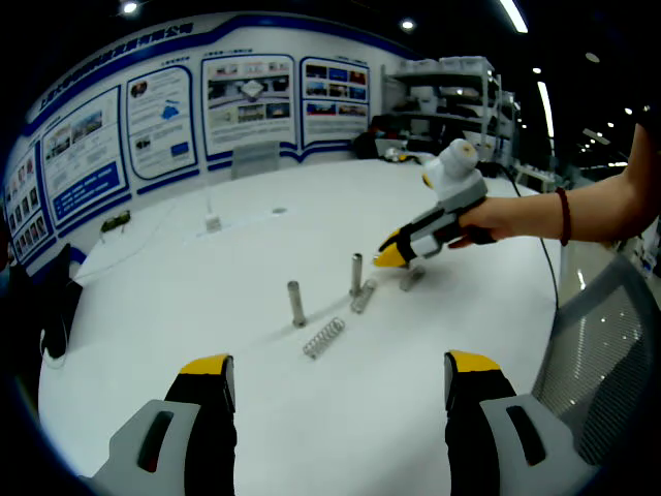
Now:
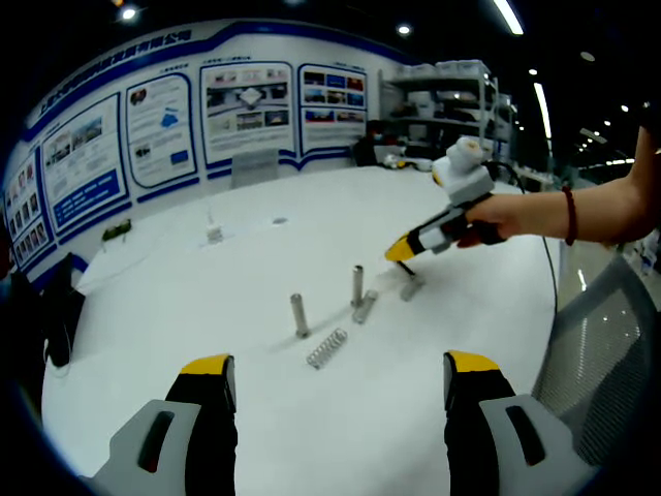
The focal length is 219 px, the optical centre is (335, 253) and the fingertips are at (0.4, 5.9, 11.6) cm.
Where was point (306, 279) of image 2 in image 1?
[303, 268]
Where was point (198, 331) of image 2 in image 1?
[195, 322]
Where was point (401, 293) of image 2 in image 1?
[400, 284]
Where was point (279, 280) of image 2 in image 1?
[276, 269]
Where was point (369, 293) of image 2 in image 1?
[367, 283]
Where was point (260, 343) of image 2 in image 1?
[257, 334]
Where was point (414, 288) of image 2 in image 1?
[413, 279]
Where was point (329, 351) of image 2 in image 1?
[326, 341]
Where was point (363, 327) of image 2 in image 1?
[361, 316]
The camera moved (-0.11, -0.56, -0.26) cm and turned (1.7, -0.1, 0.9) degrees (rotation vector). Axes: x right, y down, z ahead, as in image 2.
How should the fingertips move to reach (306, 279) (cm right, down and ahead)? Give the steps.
In image 1: (303, 268)
Lens distortion: small
With the camera's turn undone = (303, 268) rotated by (-1.7, 0.1, -0.9) degrees = (304, 275)
Parallax in y = 275 - 279 = -4 px, too small to triangulate
Estimated depth: about 33.5 cm
Right of the camera = (x - centre x) * depth / focal length = (306 - 335) * 33.5 / 219 = -4.4 cm
Down from the camera = (y - centre y) * depth / focal length = (279 - 253) * 33.5 / 219 = 4.0 cm
Offset = (right, down, depth) - fingertips = (-4.4, 4.0, 33.5) - (0.4, 5.9, 11.6) = (-4.8, -1.9, 21.9) cm
Between the fingers? no
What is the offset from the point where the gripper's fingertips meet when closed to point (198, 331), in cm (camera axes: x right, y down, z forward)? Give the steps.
In image 1: (195, 322)
Lens distortion: too large to triangulate
Estimated depth: about 23.7 cm
Right of the camera: about -18.2 cm
Down from the camera: about 10.4 cm
Offset = (right, down, depth) - fingertips = (-18.2, 10.4, 23.7) - (0.4, 5.9, 11.6) = (-18.6, 4.5, 12.1) cm
Between the fingers? no
